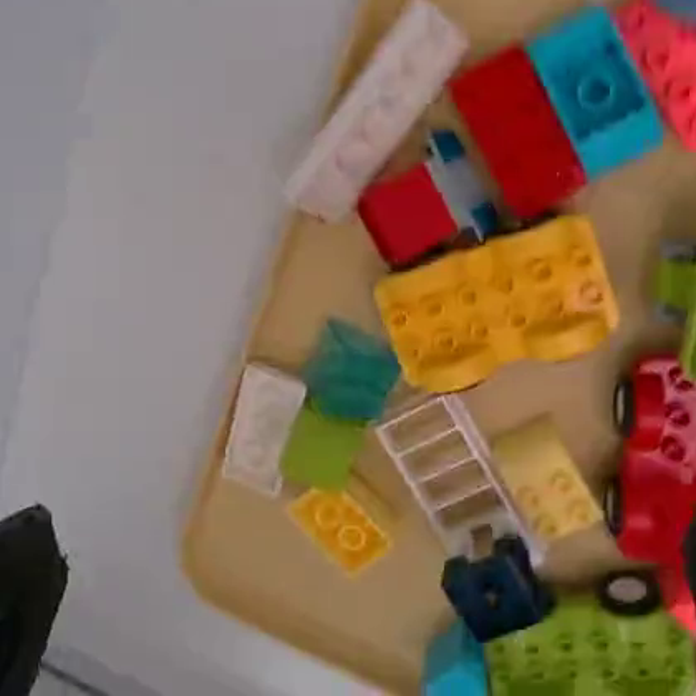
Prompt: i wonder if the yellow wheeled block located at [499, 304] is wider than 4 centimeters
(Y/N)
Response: Y

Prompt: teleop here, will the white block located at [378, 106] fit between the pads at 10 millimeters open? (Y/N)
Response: N

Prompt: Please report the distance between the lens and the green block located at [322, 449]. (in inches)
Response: Roughly 12.2 inches.

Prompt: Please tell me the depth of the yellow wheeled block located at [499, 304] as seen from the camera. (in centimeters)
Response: Its depth is about 27.5 centimeters.

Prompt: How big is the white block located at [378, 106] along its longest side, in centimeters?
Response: Approximately 9.9 centimeters.

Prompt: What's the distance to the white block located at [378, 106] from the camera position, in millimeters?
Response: Around 274 millimeters.

